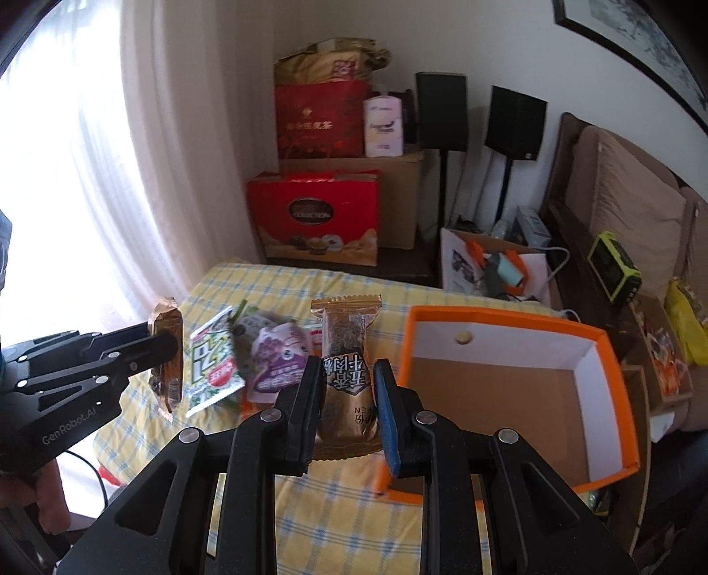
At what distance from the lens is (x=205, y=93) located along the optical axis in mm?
336

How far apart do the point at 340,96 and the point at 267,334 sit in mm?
563

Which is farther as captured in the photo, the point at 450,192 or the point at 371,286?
the point at 450,192

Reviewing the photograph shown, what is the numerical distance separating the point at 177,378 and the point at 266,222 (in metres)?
0.595

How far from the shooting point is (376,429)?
0.321ft

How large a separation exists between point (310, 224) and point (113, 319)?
0.511 meters

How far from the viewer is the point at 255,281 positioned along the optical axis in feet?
1.359

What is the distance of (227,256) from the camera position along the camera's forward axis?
0.536 m

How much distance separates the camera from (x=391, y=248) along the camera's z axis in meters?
0.766

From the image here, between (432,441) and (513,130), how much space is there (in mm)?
867

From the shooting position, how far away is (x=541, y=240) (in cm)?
70.0

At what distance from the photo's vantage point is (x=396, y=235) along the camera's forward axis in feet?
2.399

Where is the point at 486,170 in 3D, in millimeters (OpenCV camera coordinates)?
(511, -453, 830)

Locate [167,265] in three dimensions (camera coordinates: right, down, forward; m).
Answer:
(-0.316, -0.050, 0.402)

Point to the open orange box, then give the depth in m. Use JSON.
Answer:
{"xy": [522, 316], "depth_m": 0.241}

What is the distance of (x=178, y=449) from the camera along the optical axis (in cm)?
5.5

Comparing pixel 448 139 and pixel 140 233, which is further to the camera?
pixel 448 139
